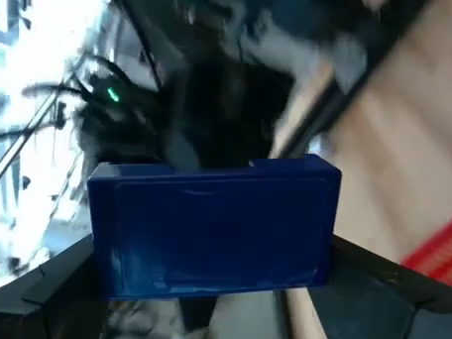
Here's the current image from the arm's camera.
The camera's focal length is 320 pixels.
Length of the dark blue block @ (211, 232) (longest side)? close to 60mm
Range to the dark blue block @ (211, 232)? About 79mm.
